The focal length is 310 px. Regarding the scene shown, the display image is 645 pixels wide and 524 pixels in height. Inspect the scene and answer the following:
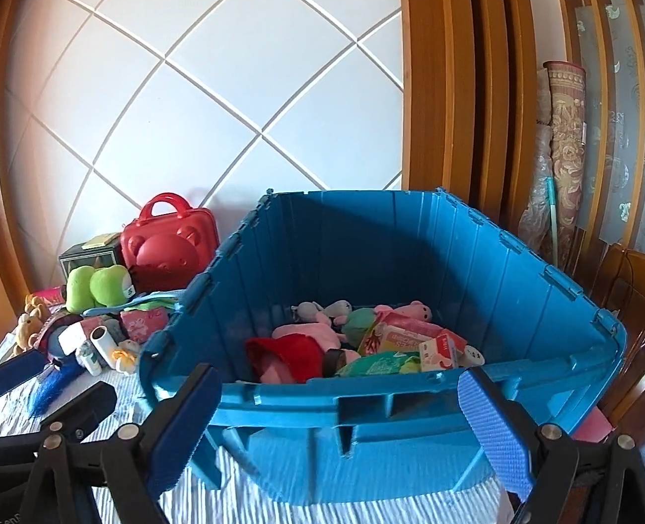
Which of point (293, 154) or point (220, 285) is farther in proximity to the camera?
point (293, 154)

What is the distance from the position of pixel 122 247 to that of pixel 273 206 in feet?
1.686

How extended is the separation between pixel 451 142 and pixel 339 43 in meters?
0.464

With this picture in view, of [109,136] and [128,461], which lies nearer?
[128,461]

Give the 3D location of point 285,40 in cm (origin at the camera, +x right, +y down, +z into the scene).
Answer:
(-12.1, -67.4, 74.7)

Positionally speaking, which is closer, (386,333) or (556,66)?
(386,333)

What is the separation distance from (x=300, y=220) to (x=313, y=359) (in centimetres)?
39.6

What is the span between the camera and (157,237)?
2.510 feet

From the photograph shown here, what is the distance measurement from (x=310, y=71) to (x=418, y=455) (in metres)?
0.960

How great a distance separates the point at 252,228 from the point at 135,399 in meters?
0.425

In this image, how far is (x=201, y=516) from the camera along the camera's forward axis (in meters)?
0.292

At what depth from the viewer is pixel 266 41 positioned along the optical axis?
0.740m

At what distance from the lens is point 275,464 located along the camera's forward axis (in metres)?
0.233

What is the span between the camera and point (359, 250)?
0.723 metres

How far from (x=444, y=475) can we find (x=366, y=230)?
1.783ft

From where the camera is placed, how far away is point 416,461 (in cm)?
22.7

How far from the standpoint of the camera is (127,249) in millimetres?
758

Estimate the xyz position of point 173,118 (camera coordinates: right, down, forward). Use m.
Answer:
(-0.461, -0.448, 0.789)

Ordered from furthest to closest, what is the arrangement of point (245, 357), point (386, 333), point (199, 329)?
1. point (386, 333)
2. point (245, 357)
3. point (199, 329)

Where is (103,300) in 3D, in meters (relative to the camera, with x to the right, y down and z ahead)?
(-0.581, 0.090, 0.650)

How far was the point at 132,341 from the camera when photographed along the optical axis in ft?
1.972

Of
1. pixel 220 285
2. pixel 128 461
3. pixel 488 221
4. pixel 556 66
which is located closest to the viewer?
pixel 128 461

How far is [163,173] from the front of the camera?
0.853m
